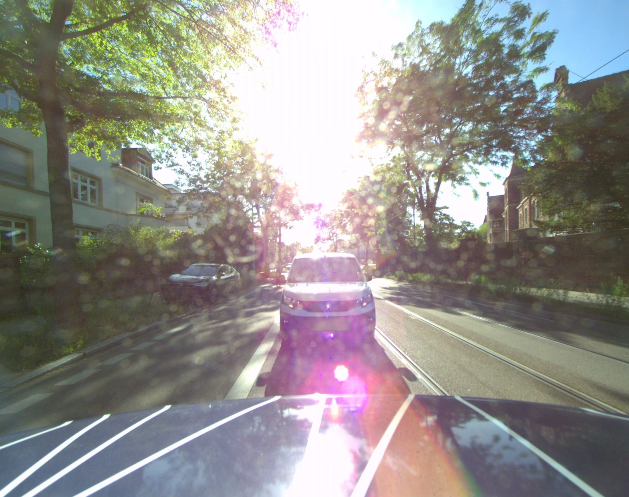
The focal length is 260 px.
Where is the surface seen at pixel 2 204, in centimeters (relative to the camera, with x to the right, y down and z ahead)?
(-1336, -181, 1184)

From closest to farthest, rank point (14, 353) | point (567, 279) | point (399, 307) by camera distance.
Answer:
1. point (14, 353)
2. point (399, 307)
3. point (567, 279)

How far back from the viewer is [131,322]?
6.73 metres

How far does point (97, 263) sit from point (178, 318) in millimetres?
5077

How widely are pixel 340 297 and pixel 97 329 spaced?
5.53 m

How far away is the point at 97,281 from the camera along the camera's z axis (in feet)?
33.3

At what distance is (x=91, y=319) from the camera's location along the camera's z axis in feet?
19.3

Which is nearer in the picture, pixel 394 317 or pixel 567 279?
pixel 394 317

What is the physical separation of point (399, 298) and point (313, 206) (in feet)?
93.1

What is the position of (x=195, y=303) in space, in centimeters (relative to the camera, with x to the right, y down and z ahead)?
(-435, 206, 964)

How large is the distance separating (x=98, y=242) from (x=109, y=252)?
1.77ft

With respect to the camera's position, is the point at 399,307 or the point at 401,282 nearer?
the point at 399,307

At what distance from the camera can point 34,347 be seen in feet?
16.5

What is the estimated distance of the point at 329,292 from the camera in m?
4.77

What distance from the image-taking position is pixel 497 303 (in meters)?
9.08

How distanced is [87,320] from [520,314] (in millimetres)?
11446

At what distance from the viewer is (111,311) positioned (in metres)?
6.40

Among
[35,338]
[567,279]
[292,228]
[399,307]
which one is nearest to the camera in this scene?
[35,338]

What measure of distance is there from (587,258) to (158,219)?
25358mm

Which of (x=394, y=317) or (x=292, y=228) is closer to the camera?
(x=394, y=317)

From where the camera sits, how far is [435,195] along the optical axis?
1409 centimetres

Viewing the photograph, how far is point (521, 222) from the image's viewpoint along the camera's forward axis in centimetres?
4904

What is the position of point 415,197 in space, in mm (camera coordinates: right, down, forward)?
(6029, -2977, 15389)
